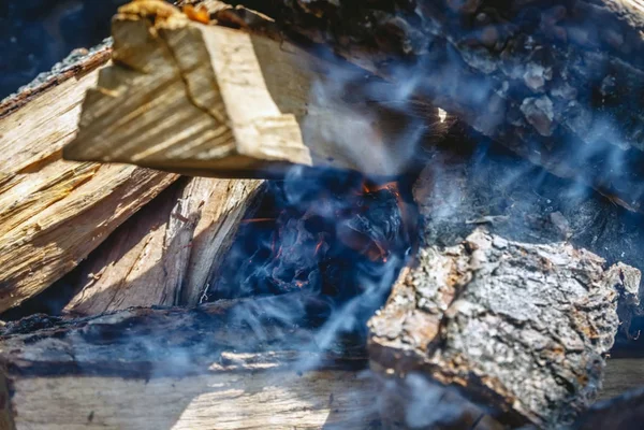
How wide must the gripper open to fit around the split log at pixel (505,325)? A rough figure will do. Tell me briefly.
roughly 12 centimeters
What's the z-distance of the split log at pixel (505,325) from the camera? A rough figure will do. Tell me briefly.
Close to 45 centimeters.
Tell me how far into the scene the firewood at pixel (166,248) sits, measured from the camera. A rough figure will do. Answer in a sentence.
Its depth is about 59 centimeters.
